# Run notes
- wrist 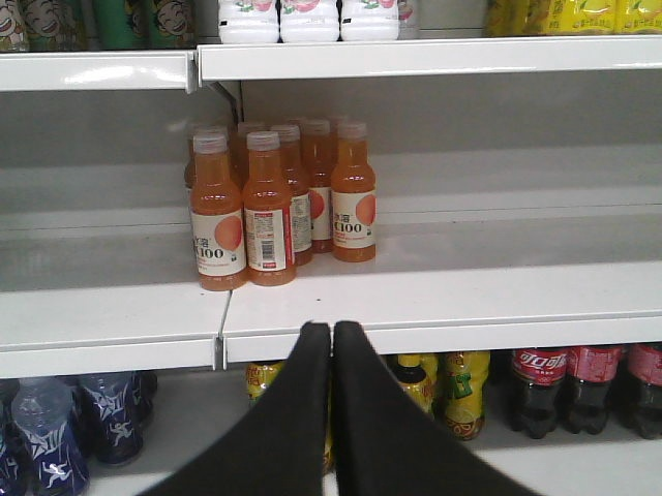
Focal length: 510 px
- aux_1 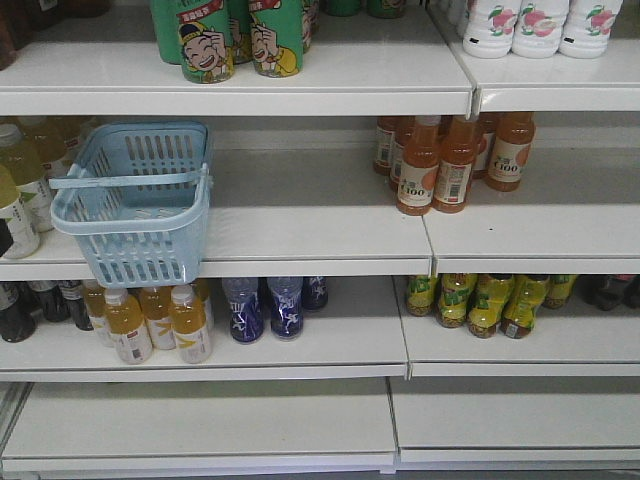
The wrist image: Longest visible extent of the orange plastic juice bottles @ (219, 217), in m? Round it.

0.20 m

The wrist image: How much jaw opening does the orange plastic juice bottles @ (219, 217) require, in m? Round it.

0.06 m

